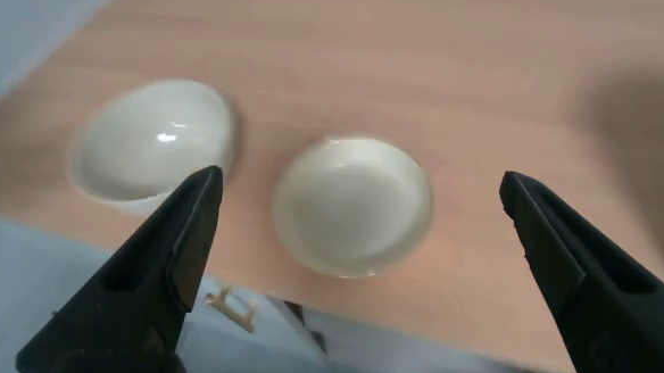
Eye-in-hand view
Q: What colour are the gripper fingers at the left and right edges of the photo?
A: Black
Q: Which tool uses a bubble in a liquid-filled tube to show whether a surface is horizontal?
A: A spirit level uses a bubble to show whether a surface is horizontal.
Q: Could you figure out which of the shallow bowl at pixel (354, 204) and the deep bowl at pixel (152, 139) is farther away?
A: The deep bowl
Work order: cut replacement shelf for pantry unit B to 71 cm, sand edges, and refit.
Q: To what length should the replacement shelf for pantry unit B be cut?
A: 71 cm
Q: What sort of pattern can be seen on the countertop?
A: Faint, streaky wood grain
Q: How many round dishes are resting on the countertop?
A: There are two round dishes on the countertop.
